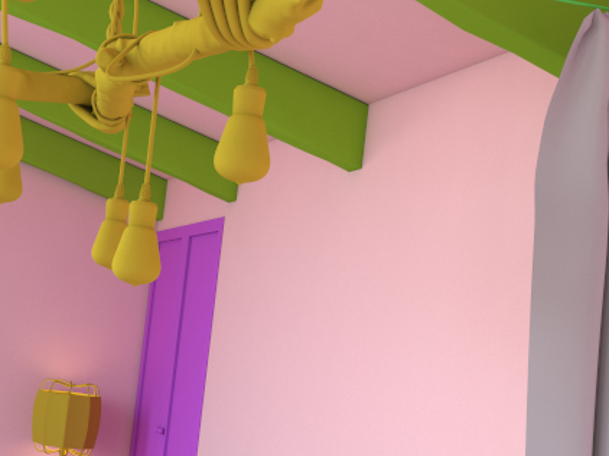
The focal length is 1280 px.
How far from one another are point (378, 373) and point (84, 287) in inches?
163

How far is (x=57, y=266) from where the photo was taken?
871 cm

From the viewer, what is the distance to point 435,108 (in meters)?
4.90

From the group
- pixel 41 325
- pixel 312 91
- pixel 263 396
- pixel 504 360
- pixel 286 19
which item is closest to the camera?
pixel 286 19

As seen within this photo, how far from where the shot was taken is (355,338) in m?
5.31

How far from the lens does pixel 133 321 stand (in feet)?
29.1

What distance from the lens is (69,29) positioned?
5111mm

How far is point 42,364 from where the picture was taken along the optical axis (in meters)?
8.64

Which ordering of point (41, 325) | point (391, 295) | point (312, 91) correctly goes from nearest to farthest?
point (391, 295) → point (312, 91) → point (41, 325)

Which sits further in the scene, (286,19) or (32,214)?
(32,214)

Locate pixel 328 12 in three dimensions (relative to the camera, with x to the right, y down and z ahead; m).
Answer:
(0.08, -0.77, 4.65)

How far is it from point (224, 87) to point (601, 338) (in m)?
2.45

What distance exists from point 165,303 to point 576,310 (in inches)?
217

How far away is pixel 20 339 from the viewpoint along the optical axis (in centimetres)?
860

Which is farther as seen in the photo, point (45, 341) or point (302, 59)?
point (45, 341)

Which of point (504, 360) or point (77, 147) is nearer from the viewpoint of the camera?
point (504, 360)

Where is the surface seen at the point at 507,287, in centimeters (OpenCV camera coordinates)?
(65, 19, 419)

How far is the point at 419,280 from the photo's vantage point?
4817mm

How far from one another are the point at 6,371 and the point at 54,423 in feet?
2.09

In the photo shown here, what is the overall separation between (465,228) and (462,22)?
1120 mm

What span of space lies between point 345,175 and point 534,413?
2.54 metres

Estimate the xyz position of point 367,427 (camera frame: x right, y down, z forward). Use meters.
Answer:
(0.25, 0.79, 5.07)

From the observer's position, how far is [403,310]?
16.1ft
